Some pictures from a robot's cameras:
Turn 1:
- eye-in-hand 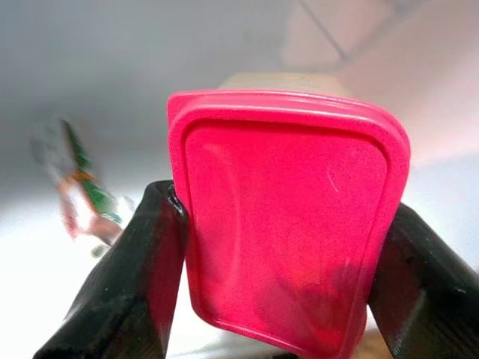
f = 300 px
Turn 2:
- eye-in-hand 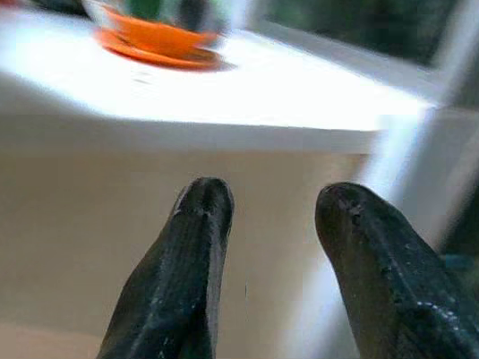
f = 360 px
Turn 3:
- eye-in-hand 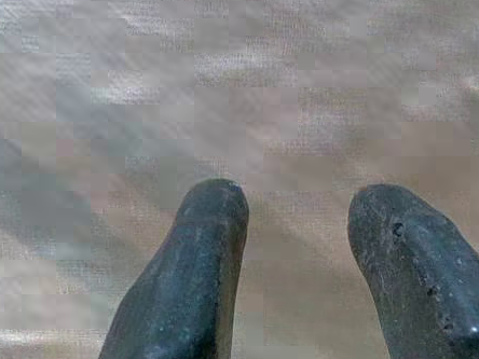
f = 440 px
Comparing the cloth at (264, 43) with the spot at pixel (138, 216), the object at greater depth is the spot at pixel (138, 216).
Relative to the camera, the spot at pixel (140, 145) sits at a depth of 0.157 meters.
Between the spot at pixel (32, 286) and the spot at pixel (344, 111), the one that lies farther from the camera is the spot at pixel (32, 286).
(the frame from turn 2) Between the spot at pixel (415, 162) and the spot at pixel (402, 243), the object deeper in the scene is the spot at pixel (415, 162).
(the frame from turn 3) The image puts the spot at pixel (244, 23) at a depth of 0.133 meters.
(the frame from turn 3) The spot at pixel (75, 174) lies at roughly 0.164 meters from the camera.
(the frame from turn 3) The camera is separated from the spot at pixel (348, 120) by 0.145 meters.
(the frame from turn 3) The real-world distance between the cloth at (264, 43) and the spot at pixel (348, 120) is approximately 0.038 meters.
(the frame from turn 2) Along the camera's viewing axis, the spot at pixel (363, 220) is 0.075 meters out.
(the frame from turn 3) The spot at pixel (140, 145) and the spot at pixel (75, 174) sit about 0.028 meters from each other.
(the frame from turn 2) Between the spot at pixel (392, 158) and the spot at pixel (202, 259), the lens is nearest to the spot at pixel (202, 259).
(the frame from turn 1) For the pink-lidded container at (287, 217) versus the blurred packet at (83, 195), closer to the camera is the pink-lidded container.
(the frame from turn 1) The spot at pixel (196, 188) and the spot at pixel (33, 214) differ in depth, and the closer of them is the spot at pixel (196, 188).
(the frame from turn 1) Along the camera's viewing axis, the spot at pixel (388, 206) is 0.068 meters out.
